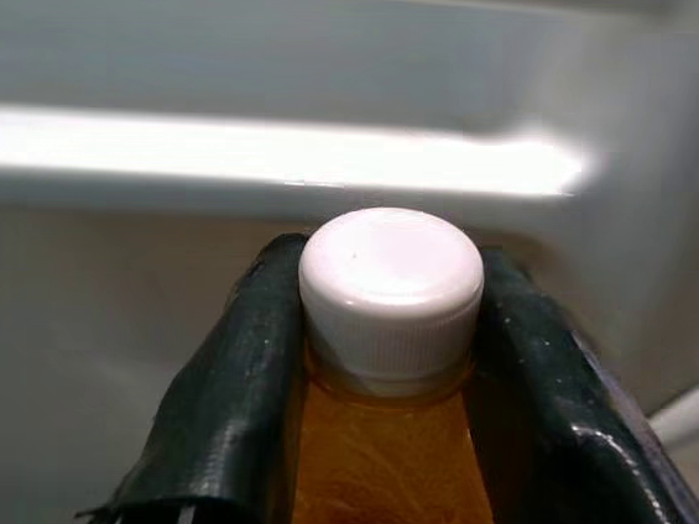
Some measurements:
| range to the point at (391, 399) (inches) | 2.9 |
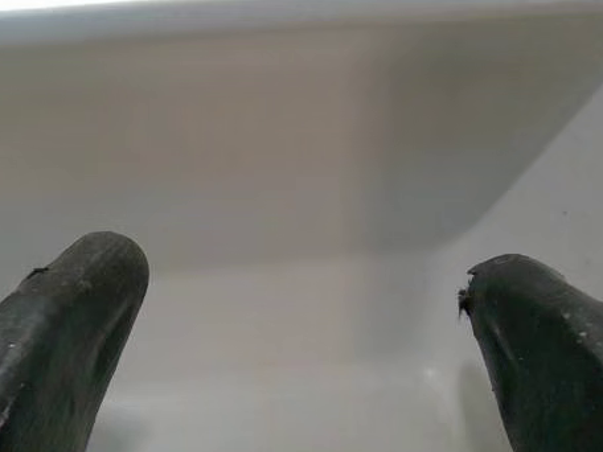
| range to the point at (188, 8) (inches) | 4.1 |
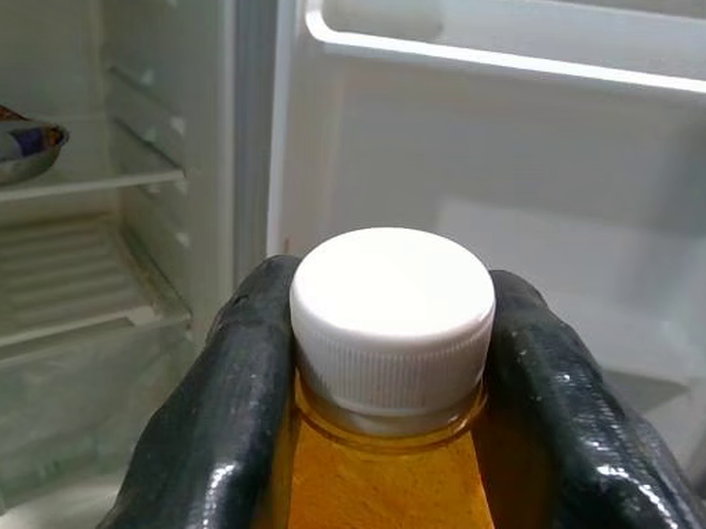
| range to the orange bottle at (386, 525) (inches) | 3.3 |
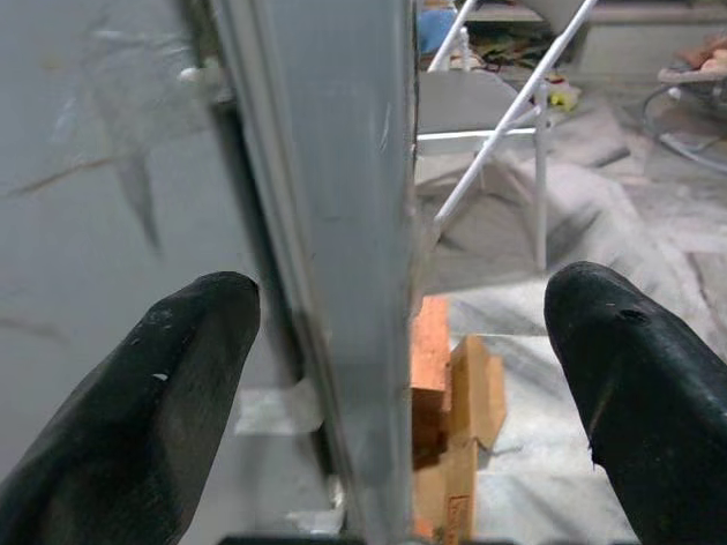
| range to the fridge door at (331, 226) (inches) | 5.1 |
